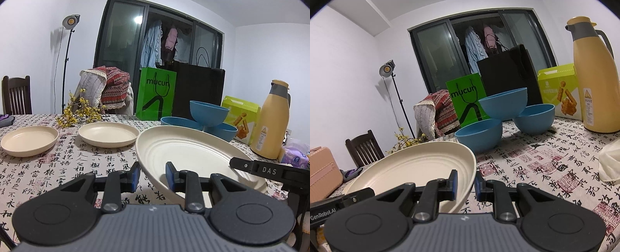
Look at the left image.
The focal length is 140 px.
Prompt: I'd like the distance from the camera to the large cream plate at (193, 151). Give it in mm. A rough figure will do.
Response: Looking through the camera, the large cream plate at (193, 151) is about 225 mm away.

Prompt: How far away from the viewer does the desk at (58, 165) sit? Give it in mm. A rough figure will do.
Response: The depth of the desk at (58, 165) is 261 mm.

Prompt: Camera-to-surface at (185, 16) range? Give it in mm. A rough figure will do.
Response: The range from the camera to the surface at (185, 16) is 2021 mm.

